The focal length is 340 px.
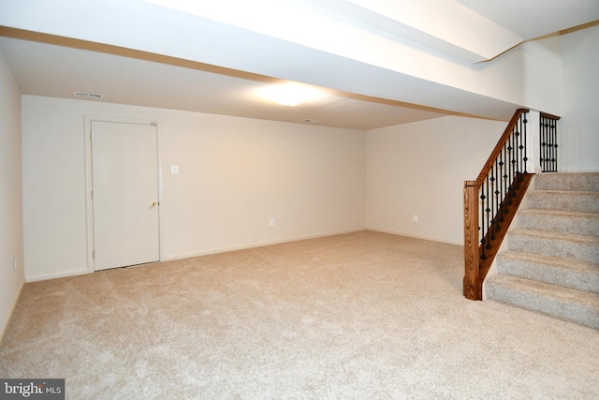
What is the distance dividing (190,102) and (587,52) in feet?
17.3

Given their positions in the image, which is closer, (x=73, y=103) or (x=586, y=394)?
(x=586, y=394)

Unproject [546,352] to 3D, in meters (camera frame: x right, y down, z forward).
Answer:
(1.65, 1.02, 2.26)

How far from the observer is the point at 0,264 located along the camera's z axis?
105 inches

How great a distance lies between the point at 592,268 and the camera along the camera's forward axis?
286 centimetres

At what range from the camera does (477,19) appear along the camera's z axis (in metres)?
2.67

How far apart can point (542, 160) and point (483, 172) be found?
1.72 meters

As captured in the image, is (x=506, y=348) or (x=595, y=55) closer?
(x=506, y=348)

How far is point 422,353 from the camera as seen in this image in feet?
7.51

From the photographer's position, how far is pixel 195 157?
5.17 metres

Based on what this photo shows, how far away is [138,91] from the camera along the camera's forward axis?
390cm

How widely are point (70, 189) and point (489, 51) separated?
4.83 meters

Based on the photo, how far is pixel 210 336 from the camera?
8.51 feet

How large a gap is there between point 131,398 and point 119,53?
2.52 metres

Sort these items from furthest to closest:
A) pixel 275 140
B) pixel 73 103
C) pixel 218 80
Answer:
pixel 275 140 → pixel 73 103 → pixel 218 80

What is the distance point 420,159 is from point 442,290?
3324 millimetres

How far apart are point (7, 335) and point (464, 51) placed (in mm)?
4268

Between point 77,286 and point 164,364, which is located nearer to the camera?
point 164,364

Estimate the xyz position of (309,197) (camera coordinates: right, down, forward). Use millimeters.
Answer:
(189, -54, 6508)

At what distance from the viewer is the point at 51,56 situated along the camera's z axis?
2785mm

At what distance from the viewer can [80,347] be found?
2.45m

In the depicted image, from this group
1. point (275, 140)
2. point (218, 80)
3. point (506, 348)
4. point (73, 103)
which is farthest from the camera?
point (275, 140)

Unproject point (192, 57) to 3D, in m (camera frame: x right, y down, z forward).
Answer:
(-0.70, -0.93, 2.21)
